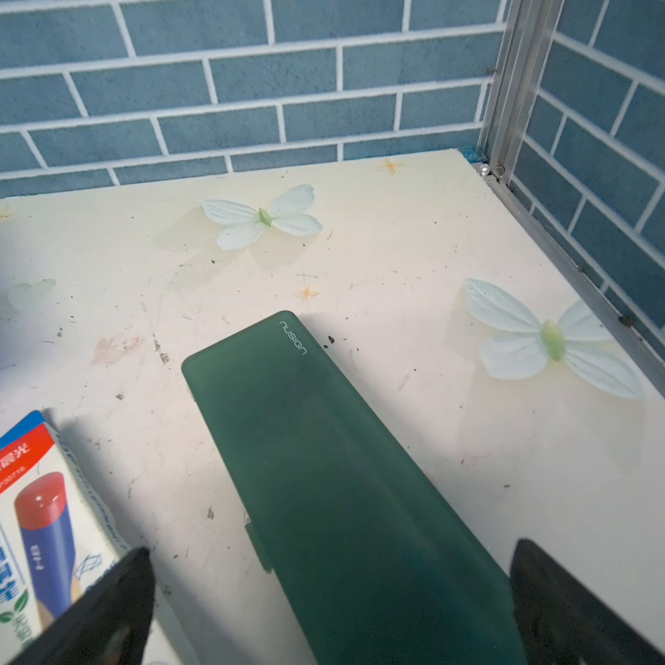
In terms of the image's left and right, which way does the dark green case at (x=332, y=461) go to reach the printed box at (x=14, y=518)? left
Hey, if I nudge the gripper 1 inch forward, are the fingertips going to end up short of the printed box at (x=14, y=518)? yes
